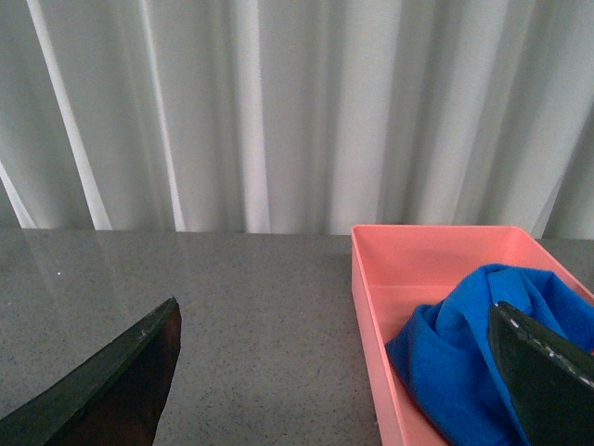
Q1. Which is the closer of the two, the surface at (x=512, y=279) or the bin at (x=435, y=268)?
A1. The surface at (x=512, y=279)

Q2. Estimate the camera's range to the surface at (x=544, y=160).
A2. 63.3 centimeters

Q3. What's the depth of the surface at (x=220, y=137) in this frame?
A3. 66.7 centimeters

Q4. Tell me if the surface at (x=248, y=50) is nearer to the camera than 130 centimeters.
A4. Yes

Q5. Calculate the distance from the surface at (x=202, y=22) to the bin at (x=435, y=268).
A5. 52.3 centimeters

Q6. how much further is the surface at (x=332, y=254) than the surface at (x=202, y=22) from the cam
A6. 9.9 centimeters

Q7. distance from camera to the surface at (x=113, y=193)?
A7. 69.7 centimeters

